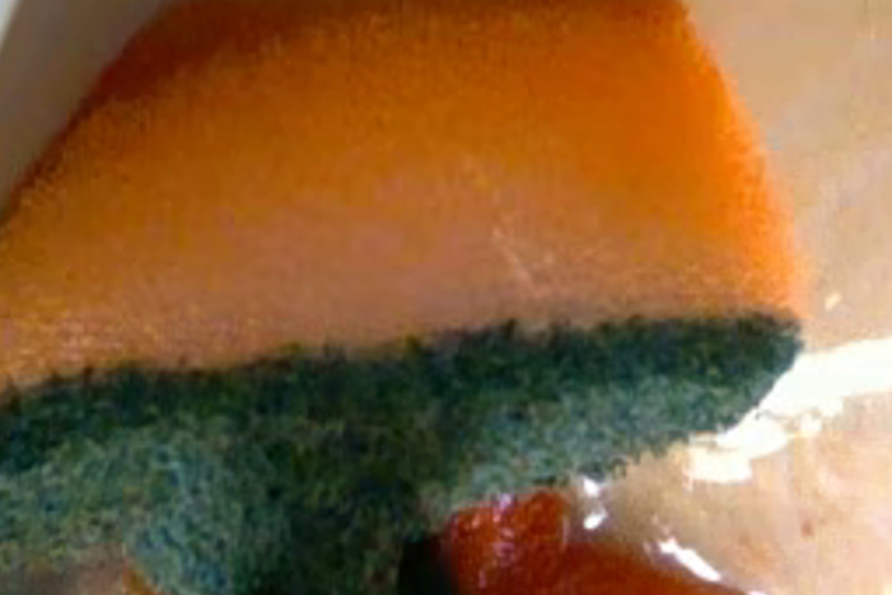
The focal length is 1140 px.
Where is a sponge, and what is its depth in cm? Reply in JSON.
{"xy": [372, 285], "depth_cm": 6.5}
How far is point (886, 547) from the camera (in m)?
0.10
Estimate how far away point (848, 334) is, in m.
0.09
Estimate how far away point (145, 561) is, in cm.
7.1
